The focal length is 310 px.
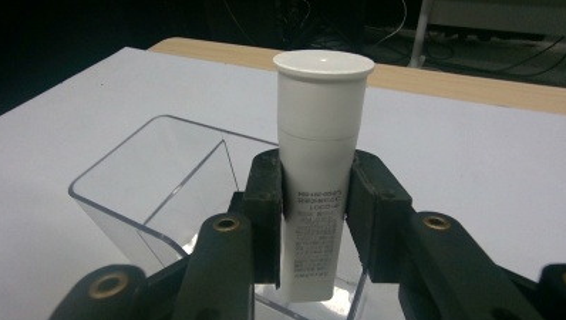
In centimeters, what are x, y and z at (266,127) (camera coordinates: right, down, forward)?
(-1.7, -3.3, 31.6)

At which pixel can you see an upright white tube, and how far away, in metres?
(320, 179), 0.088 metres

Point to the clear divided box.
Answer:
[150, 179]

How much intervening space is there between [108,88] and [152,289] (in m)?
0.422

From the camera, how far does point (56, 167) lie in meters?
0.304

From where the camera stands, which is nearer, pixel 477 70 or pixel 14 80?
pixel 14 80

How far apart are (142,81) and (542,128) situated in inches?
17.89

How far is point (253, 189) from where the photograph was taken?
0.078 meters

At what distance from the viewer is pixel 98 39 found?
110.5 cm

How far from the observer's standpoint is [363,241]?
85mm

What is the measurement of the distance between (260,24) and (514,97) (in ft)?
4.309

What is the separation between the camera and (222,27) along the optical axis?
1.444 m

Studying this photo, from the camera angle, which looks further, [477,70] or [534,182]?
[477,70]

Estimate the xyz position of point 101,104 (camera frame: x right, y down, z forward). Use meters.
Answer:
(-0.225, -0.069, 0.384)

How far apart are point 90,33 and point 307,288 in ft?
4.219

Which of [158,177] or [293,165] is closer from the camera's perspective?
[293,165]

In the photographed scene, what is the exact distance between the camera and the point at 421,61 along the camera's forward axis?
1595mm

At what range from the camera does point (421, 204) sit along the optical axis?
0.231 m

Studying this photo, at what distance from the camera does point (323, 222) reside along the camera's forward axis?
0.306ft
